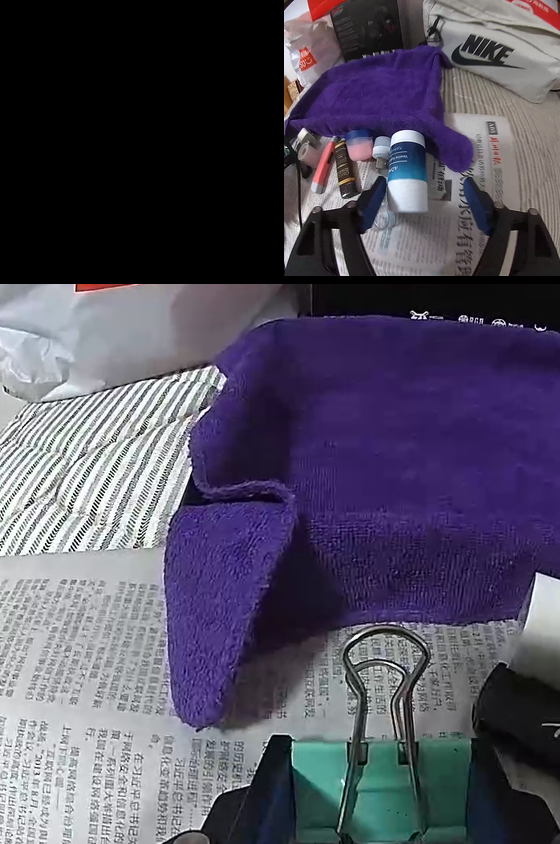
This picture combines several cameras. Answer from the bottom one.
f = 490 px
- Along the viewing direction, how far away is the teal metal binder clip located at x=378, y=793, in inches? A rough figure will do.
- The teal metal binder clip located at x=378, y=793 sits about 4 in away.
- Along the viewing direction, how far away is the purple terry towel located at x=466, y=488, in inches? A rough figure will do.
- The purple terry towel located at x=466, y=488 sits about 7 in away.
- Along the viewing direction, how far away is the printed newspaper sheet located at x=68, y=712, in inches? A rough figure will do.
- The printed newspaper sheet located at x=68, y=712 sits about 5 in away.
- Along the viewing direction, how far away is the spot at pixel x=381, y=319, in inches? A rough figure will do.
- The spot at pixel x=381, y=319 sits about 11 in away.
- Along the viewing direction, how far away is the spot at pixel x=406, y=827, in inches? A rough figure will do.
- The spot at pixel x=406, y=827 sits about 4 in away.
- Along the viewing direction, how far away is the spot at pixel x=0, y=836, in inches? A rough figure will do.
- The spot at pixel x=0, y=836 sits about 4 in away.
